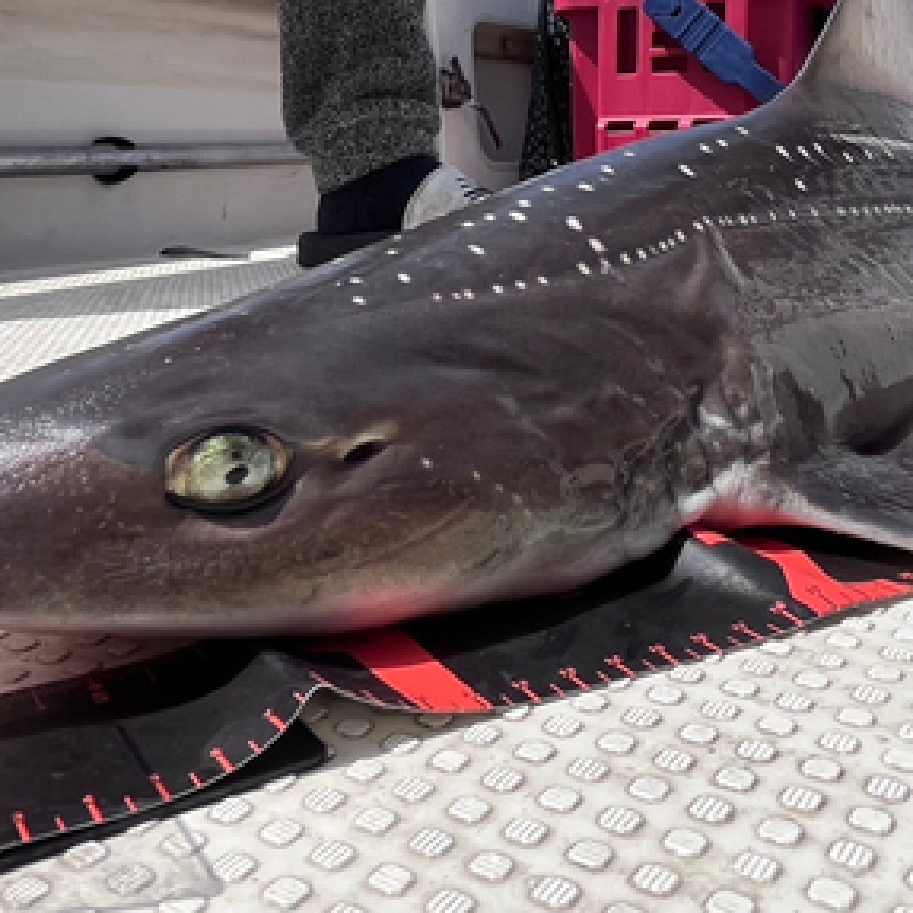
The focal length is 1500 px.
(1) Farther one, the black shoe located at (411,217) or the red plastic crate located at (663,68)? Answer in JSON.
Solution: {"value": "red plastic crate"}
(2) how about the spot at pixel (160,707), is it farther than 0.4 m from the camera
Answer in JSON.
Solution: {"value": true}
